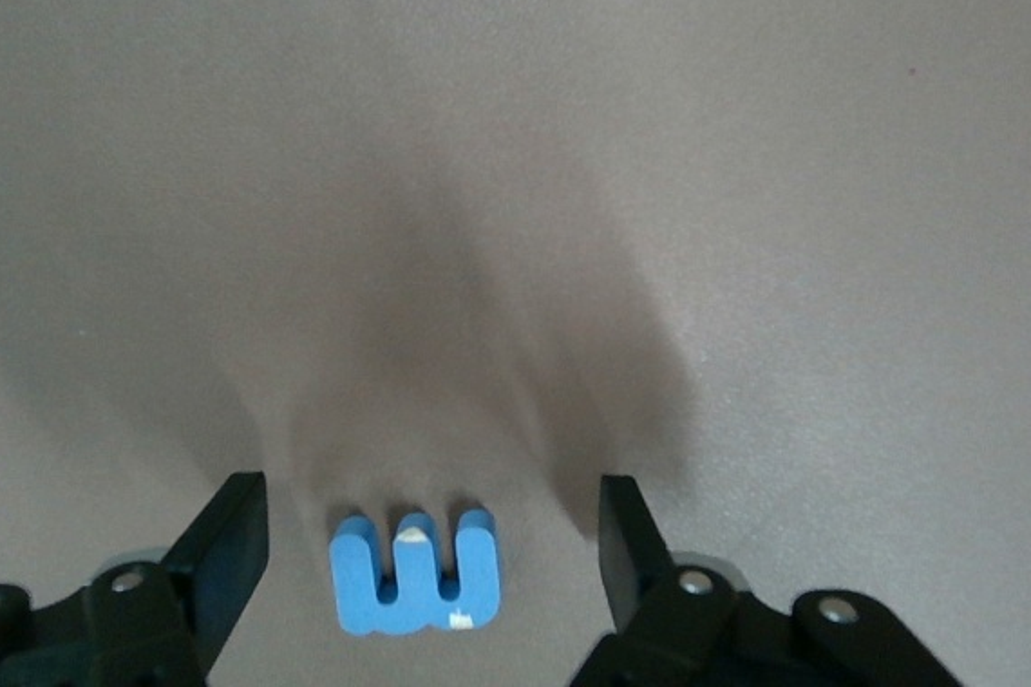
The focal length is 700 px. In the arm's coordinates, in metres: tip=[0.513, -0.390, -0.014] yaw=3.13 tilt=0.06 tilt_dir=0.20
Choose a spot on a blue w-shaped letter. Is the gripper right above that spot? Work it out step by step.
Blue w-shaped letter: pixel (415, 572)
Going straight down, the gripper lands at: (432, 525)
Gap right in the image: about -0.002 m
Gap up in the image: about -0.004 m
Image right, in the arm's axes = (cos(yaw), sin(yaw)) = (cos(3.13), sin(3.13)) = (-1.000, 0.012)
Image up, in the arm's axes = (-sin(yaw), cos(yaw)) = (-0.012, -1.000)
Move = gap right * image right + gap up * image up = -0.002 * (-1.000, 0.012) + (-0.004) * (-0.012, -1.000) = (0.002, 0.004) m
Goal = tip + move = (0.513, -0.390) + (0.002, 0.004) = (0.515, -0.386) m
Length of the move = sqrt(0.002^2 + 0.004^2) = 0.004 m
Lined up (within 0.02 m)? 0.004 < 0.02, so yes
